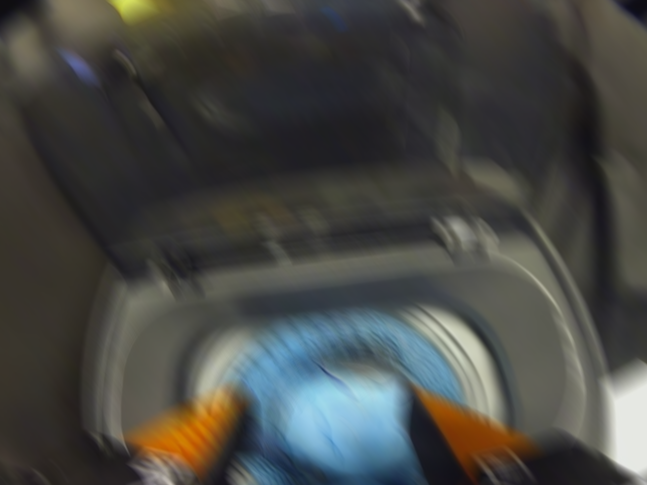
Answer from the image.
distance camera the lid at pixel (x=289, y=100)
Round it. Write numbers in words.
Sixteen centimetres.

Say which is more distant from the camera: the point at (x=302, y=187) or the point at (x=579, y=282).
The point at (x=579, y=282).

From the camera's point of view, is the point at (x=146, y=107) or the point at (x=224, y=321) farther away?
The point at (x=224, y=321).

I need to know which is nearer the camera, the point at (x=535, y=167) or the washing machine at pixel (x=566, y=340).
The washing machine at pixel (x=566, y=340).

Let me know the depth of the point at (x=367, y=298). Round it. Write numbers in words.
Twenty-two centimetres.

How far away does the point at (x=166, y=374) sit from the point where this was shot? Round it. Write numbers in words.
Twenty-two centimetres.

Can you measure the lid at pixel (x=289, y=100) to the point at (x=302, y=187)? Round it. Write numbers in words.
Seven centimetres.

